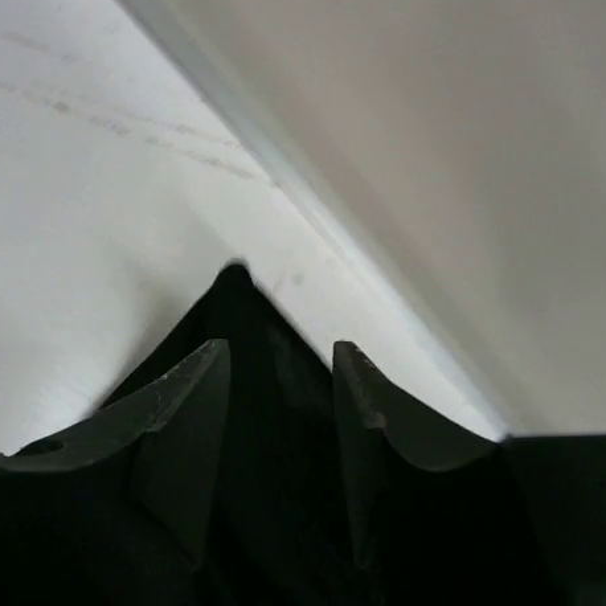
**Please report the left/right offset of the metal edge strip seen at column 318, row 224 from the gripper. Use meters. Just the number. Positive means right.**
0.024

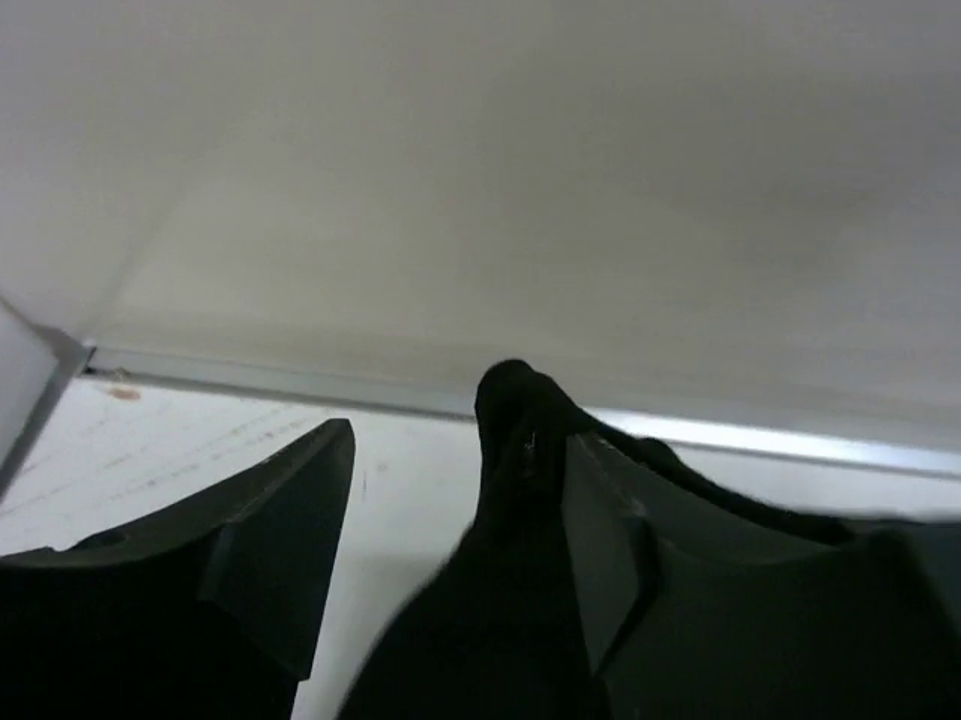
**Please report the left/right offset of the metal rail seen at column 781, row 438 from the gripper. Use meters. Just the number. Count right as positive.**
0.253

